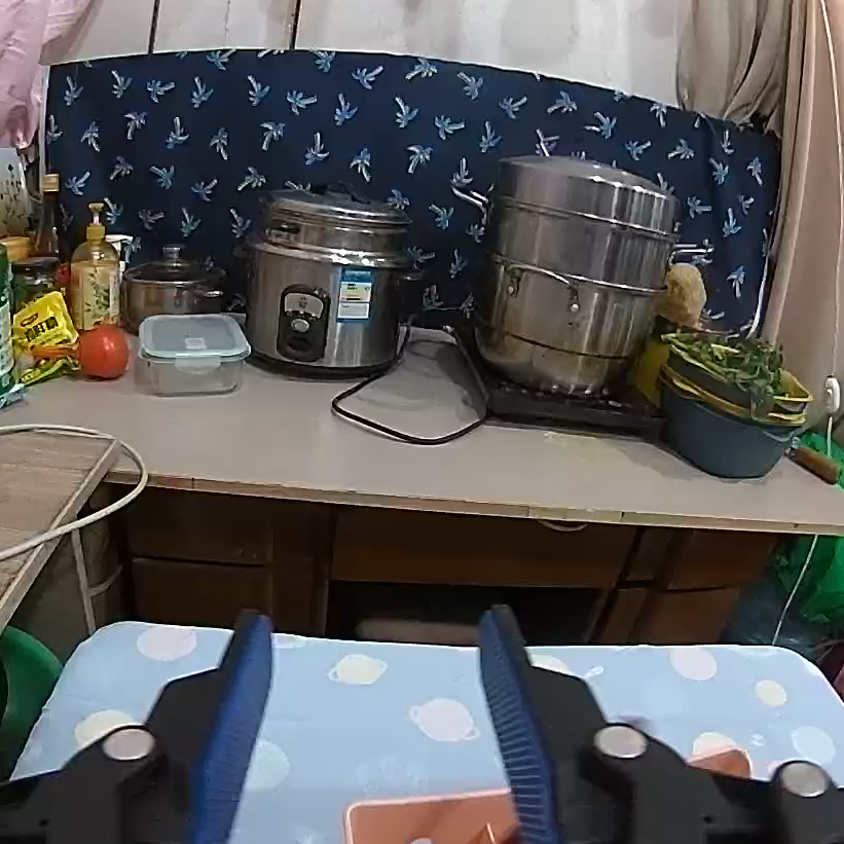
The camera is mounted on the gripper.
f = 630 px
1. Someone directly in front of the camera, looking back at it, wants to face the steel steamer pot at pixel column 578, row 274. Should they turn left or right?
left
2. A card covers exactly one half of the image, left or right. Which half must it be if the part of the steel steamer pot at pixel column 578, row 274 is hidden?
right
